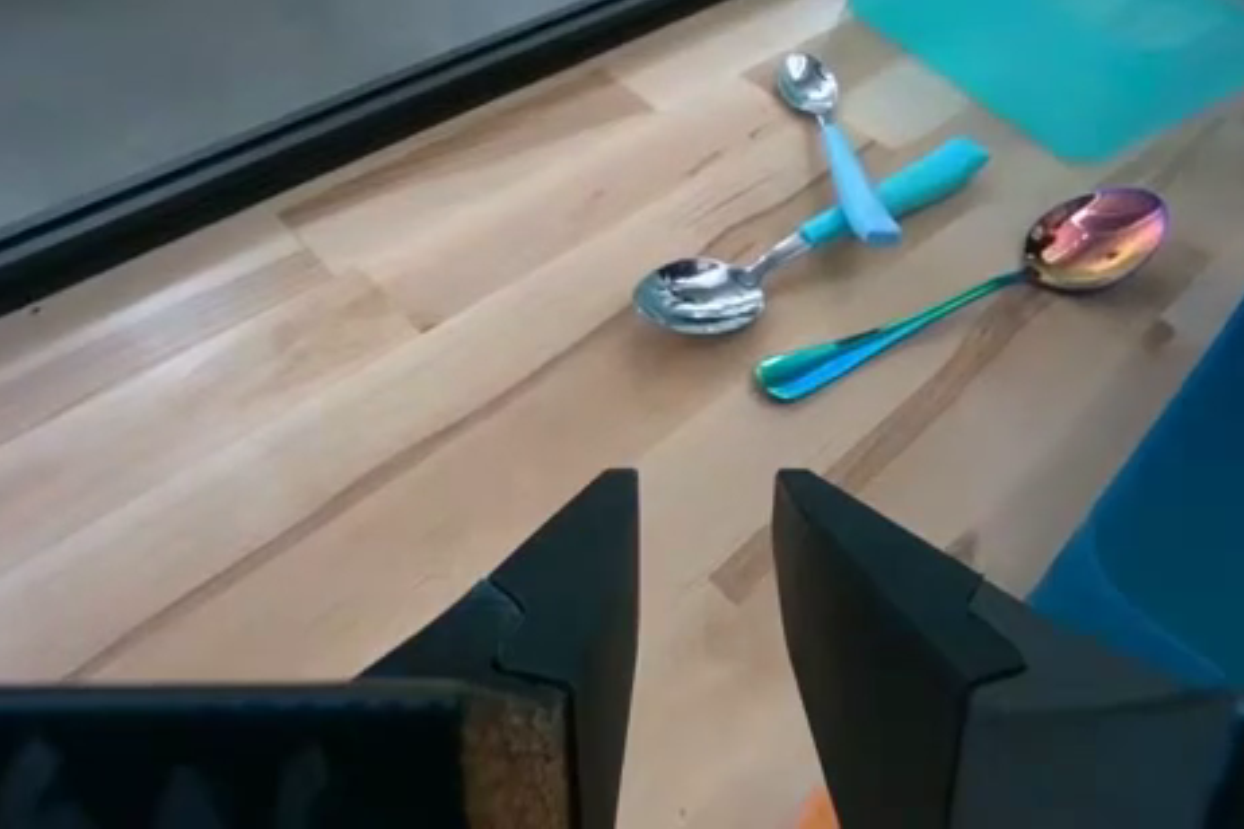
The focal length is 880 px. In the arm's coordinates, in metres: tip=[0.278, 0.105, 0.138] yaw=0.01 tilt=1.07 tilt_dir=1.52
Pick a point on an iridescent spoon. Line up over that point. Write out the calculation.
Iridescent spoon: pixel (1094, 243)
Spot straight below the gripper: (606, 811)
Offset right in the image ≈ 0.189 m
Offset up in the image ≈ 0.204 m
Image right, in the arm's axes = (cos(yaw), sin(yaw)) = (cos(0.01), sin(0.01)) = (1.000, 0.010)
Image up, in the arm's axes = (-sin(yaw), cos(yaw)) = (-0.010, 1.000)
Move = offset right × image right + offset up × image up = 0.189 × (1.000, 0.010) + 0.204 × (-0.010, 1.000) = (0.187, 0.206) m
New position = tip + move = (0.278, 0.105) + (0.187, 0.206) = (0.465, 0.311) m
Distance to move = √(0.187² + 0.206²) = 0.278 m
Lined up already (within 0.02 m)? 0.278 ≥ 0.02, so no
